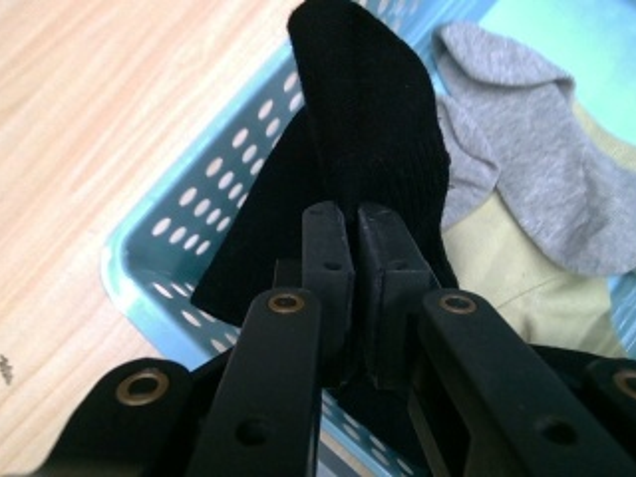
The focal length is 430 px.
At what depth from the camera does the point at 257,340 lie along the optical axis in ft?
0.22

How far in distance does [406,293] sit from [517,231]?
0.526 ft

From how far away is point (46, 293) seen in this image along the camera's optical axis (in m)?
0.23

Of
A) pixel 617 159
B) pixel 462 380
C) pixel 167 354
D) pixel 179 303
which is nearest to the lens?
pixel 462 380

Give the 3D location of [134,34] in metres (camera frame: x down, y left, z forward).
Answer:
(-0.122, 0.110, 0.256)

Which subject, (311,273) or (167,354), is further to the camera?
(167,354)

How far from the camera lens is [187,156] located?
6.07 inches

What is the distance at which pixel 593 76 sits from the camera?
0.782 ft

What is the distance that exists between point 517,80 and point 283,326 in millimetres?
209

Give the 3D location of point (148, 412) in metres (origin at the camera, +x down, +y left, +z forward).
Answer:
(0.022, 0.022, 0.055)

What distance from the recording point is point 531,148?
215 mm

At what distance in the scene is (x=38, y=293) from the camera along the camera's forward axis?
233mm

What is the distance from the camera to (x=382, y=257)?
3.46 inches

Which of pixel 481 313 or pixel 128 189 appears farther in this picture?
pixel 128 189

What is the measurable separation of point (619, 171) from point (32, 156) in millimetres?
311

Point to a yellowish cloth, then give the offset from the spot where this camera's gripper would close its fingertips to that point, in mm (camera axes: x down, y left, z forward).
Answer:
(533, 269), offset (13, -98, 104)

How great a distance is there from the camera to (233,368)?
60mm

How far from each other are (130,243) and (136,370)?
0.324 feet
